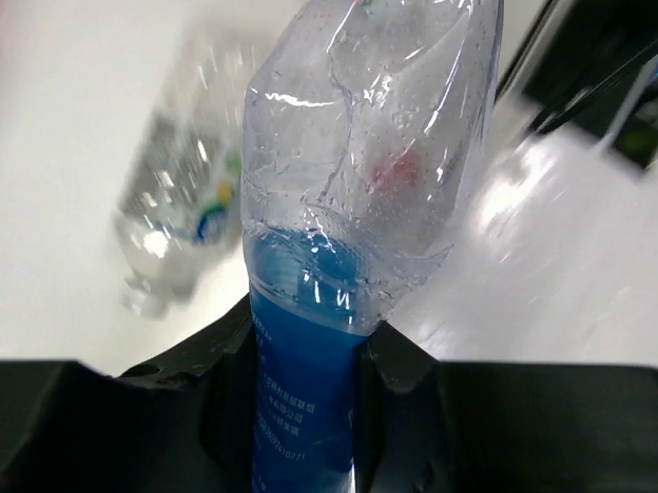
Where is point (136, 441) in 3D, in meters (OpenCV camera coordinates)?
(-0.023, 0.023, 0.049)

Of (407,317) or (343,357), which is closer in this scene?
(343,357)

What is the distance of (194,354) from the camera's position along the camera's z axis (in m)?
0.08

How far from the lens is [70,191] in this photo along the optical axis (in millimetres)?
324

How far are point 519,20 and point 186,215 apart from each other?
1.020ft

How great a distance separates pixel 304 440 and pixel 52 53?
373 mm

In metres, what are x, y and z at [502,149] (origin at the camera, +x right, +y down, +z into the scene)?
(0.137, -0.077, 0.326)

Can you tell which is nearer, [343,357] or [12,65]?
[343,357]

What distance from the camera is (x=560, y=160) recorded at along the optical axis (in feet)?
1.07

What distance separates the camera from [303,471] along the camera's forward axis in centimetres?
10.5

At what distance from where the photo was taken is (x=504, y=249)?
323mm

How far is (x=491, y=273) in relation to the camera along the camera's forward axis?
1.058ft

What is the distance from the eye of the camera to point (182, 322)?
0.32m

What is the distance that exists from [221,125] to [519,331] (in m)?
0.28

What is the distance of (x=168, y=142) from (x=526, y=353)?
32.7 cm

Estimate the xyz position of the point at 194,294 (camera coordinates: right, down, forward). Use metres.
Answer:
(-0.105, 0.037, 0.322)

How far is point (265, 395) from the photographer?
10.5 centimetres

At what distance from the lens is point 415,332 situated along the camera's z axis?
1.051ft

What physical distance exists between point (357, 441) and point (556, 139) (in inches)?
12.67

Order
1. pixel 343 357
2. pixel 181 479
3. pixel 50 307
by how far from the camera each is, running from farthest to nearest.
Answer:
pixel 50 307
pixel 343 357
pixel 181 479

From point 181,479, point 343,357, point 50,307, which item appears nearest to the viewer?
point 181,479
